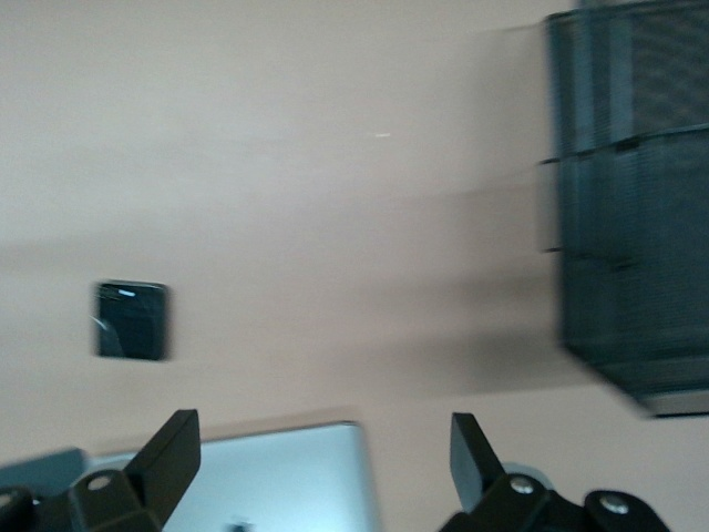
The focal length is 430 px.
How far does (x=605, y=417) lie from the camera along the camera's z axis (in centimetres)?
45.9

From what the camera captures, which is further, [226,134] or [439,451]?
[439,451]

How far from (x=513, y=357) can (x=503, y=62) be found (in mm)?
297

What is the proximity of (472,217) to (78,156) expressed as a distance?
1.338 ft

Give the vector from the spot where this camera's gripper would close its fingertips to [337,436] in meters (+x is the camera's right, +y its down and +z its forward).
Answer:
(-0.011, 0.123, 0.299)

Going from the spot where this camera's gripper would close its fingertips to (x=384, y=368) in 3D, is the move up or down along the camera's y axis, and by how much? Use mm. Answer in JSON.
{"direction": "down", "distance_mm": 48}

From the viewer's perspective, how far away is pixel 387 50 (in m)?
0.414

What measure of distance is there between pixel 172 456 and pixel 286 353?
0.332 meters

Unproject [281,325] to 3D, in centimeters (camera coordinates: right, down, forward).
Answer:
(-8.0, 6.1, 45.4)

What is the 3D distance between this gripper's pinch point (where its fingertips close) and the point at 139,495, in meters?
0.070

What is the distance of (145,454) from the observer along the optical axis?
0.392 feet

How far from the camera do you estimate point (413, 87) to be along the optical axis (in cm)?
41.8

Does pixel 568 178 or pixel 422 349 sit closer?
pixel 568 178

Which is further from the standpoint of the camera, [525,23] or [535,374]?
[535,374]

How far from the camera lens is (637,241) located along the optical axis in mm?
306

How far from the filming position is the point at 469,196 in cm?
43.1

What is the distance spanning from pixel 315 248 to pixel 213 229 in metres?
0.107

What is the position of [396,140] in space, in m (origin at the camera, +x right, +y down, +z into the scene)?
(0.038, -0.126, 0.425)

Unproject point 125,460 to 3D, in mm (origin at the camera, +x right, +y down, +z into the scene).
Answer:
(-261, 217, 478)

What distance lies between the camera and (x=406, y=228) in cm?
43.7

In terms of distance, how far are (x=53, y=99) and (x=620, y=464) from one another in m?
0.711

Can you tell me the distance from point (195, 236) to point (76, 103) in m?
0.177

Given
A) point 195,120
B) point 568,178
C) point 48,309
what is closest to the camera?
point 568,178

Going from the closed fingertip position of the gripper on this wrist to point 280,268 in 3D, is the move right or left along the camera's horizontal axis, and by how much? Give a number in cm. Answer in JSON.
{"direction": "left", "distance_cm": 6.8}

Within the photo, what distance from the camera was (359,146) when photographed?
427 millimetres

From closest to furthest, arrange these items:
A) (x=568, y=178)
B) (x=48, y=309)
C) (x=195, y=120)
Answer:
1. (x=568, y=178)
2. (x=195, y=120)
3. (x=48, y=309)

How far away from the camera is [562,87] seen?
41.3cm
